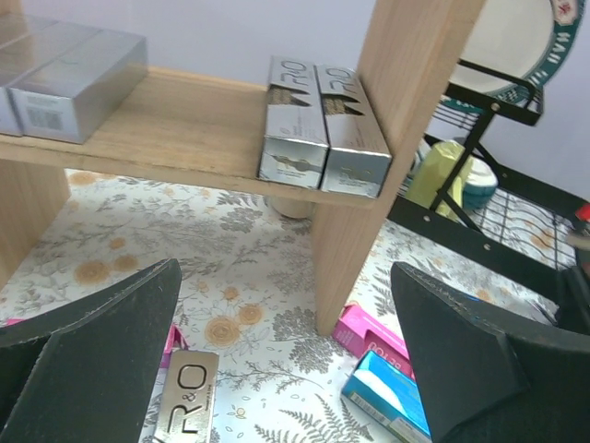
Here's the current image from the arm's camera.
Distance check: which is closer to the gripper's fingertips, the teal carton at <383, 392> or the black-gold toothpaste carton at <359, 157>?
The black-gold toothpaste carton

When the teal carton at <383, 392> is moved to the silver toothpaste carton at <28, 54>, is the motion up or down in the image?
Up

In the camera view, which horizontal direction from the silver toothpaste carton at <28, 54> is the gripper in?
Right

